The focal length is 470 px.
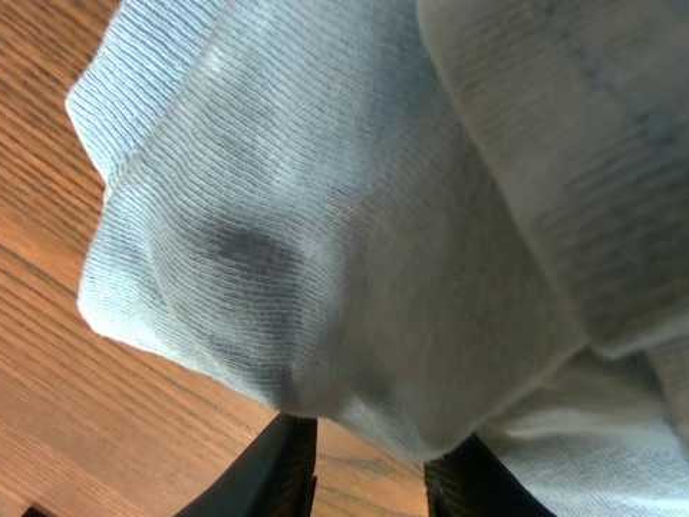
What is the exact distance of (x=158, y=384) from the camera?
133 mm

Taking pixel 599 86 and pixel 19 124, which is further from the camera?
pixel 19 124

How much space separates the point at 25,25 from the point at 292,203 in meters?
0.056

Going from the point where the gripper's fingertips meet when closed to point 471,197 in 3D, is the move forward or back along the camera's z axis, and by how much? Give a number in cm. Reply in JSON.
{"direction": "back", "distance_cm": 2.6}

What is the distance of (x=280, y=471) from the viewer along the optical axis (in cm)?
6.7

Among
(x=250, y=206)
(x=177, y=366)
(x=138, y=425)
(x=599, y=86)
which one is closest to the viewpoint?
(x=599, y=86)

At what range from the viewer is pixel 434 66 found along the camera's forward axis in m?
0.063

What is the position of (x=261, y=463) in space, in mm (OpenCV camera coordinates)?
(-12, 29, 68)

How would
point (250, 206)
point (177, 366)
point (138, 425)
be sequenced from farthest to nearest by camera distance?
point (138, 425) > point (177, 366) > point (250, 206)

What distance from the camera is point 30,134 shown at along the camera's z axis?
9.8cm

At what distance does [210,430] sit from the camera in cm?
13.5

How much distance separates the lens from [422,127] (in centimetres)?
6.8

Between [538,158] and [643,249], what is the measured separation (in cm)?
1.8

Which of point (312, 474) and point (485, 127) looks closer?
point (485, 127)

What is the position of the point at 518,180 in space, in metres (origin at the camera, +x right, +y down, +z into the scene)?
(0.024, -0.011, 0.062)

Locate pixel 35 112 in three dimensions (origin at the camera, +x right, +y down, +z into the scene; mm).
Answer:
(-60, -28, 94)

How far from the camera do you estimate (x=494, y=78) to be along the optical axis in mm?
59

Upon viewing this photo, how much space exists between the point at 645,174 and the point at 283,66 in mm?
52

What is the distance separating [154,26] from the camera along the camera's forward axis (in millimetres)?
76

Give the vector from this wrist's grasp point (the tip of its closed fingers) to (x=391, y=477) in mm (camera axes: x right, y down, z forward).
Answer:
(6, 21, 20)

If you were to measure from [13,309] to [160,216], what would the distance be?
0.262 feet

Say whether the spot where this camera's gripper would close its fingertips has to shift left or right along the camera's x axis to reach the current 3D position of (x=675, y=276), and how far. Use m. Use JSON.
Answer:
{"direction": "right", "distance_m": 0.037}

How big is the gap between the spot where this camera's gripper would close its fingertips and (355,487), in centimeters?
4.0

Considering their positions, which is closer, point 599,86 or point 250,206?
point 599,86

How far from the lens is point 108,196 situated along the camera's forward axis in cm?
9.7
